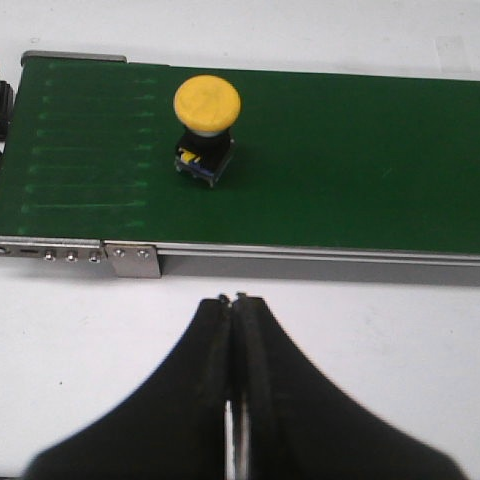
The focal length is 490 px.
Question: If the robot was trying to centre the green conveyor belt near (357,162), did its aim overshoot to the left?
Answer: Yes

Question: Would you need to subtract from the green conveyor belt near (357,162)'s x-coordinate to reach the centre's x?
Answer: Yes

